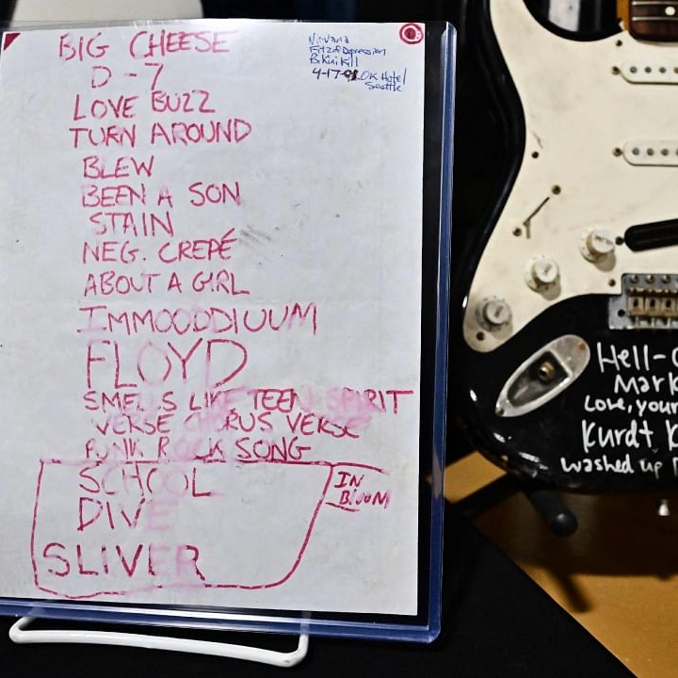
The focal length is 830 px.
From the camera, how far is the guitar bridge?
1: 26.4 centimetres 2: 49.5 centimetres
-> 2: 49.5 centimetres
From the camera, how far is the white wire easel stand located at (160, 643)?
1: 18.6 centimetres 2: 85.2 centimetres 3: 39.8 centimetres
-> 3: 39.8 centimetres
From the camera, how far is the white setlist paper?
1: 41.4 centimetres 2: 78.0 centimetres
-> 1: 41.4 centimetres
